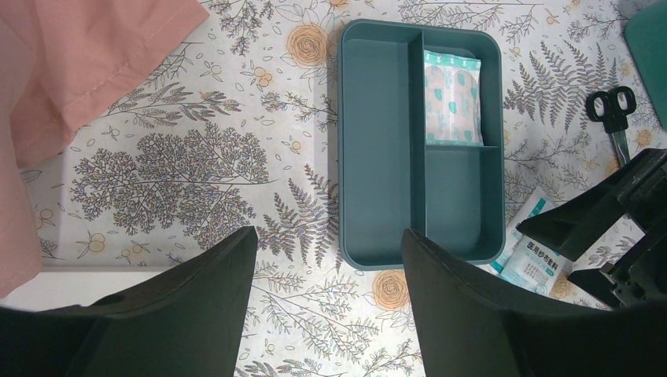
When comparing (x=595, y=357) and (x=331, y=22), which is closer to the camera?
(x=595, y=357)

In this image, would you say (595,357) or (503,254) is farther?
(503,254)

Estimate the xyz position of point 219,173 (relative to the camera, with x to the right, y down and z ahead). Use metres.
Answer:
(-0.099, -0.016, 0.289)

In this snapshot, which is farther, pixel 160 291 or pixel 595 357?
pixel 160 291

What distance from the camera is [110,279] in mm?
263

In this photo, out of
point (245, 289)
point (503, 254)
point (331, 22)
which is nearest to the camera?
point (245, 289)

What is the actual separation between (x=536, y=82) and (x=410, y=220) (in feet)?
0.668

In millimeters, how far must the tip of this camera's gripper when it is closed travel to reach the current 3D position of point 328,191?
159

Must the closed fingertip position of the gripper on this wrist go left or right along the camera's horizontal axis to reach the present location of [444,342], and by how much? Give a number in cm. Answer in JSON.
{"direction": "right", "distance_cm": 3.3}

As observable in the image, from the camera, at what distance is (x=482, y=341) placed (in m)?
0.070

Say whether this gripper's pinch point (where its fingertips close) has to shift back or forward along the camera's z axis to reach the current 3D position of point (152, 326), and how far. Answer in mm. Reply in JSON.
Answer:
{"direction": "back", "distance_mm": 85}

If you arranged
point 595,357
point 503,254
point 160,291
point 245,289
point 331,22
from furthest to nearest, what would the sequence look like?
1. point 503,254
2. point 331,22
3. point 245,289
4. point 160,291
5. point 595,357

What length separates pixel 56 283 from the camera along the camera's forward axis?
0.857 ft

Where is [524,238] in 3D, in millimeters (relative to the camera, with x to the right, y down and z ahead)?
(191, 47, 340)

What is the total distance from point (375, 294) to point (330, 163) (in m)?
0.128

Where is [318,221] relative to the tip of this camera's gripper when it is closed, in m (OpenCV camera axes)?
(-0.013, 0.007, 0.155)

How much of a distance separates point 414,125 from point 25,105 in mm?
310

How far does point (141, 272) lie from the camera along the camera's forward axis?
267mm

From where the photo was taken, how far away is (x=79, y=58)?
10.27 inches

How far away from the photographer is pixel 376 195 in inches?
12.43

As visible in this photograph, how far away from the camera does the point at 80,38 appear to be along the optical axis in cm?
25.9

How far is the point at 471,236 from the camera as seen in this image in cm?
33.3

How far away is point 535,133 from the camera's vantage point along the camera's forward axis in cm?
35.2

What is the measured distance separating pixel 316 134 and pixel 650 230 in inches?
10.43

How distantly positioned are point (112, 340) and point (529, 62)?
417 mm

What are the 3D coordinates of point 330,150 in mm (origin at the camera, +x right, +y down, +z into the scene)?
(-4, -38, 309)

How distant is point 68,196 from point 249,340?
187 millimetres
